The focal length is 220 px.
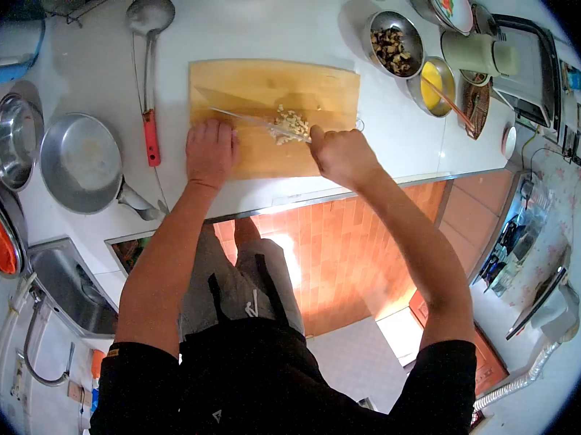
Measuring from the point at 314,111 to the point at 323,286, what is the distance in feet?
5.842

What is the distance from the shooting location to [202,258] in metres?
0.655

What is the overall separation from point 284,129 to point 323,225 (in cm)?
120.1

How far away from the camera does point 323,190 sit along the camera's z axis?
1.812 ft

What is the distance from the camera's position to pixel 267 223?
1.400m

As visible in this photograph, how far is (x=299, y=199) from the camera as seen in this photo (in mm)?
531

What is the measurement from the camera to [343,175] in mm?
329

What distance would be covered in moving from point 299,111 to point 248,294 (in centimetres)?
45.5

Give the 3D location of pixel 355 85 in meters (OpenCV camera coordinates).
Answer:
(0.141, -0.279, 0.399)

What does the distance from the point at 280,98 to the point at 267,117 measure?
4.5cm

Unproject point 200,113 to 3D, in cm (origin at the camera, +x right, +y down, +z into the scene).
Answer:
(-15.4, -18.1, 33.4)

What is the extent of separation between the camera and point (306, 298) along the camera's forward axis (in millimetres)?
2023

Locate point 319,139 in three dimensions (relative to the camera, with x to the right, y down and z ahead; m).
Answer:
(0.045, -0.118, 0.326)

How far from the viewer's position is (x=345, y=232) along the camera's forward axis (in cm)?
165.0

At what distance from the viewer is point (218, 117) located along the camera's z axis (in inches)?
13.47

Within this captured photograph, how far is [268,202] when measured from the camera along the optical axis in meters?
0.511
